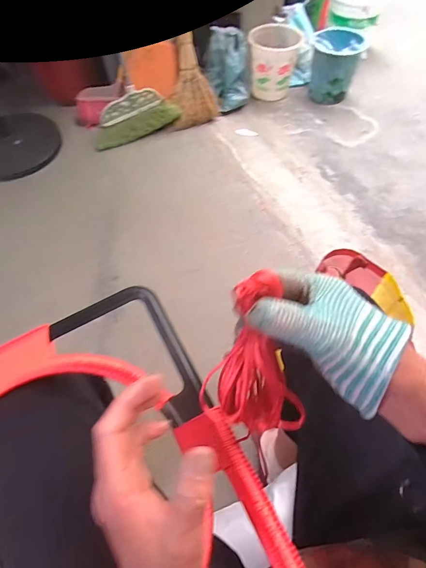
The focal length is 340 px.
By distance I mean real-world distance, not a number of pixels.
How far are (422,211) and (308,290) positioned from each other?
1190 mm

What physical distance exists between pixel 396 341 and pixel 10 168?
145.4 centimetres

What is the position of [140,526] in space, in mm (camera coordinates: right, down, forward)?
(-46, 152, 214)

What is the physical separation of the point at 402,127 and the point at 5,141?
1626mm

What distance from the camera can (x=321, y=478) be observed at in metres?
0.371

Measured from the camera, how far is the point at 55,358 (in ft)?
1.163

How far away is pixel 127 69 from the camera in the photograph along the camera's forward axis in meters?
1.254

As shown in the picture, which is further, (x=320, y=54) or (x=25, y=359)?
(x=320, y=54)

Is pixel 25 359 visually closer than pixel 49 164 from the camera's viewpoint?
Yes

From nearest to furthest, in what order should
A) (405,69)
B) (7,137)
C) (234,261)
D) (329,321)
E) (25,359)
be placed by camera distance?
(329,321) < (25,359) < (234,261) < (7,137) < (405,69)

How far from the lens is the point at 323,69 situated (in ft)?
4.783

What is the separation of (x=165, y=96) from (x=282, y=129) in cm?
50.9

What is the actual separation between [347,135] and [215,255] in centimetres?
89.1

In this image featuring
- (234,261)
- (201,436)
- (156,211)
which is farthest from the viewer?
(156,211)

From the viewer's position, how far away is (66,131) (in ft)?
4.674

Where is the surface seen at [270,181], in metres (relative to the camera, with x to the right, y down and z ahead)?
(0.214, -0.381, 1.265)

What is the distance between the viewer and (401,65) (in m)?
1.628

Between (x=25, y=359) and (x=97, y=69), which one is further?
(x=97, y=69)

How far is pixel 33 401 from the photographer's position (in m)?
0.356

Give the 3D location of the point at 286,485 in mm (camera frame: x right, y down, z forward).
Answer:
(99, 271, 459)

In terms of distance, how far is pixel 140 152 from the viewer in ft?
4.374

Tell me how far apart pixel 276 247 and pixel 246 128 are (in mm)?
656

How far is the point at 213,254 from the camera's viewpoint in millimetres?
1076
